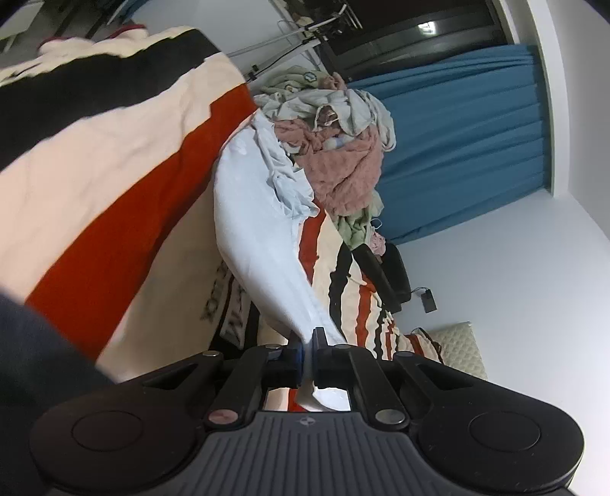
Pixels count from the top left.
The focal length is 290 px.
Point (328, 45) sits 1.4 m from the camera.
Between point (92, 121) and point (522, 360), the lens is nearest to point (92, 121).
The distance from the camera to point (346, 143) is 1.3 m.
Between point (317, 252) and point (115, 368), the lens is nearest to point (115, 368).
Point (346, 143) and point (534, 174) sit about 1.8 m from each other.
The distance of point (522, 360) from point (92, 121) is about 2.1 m.
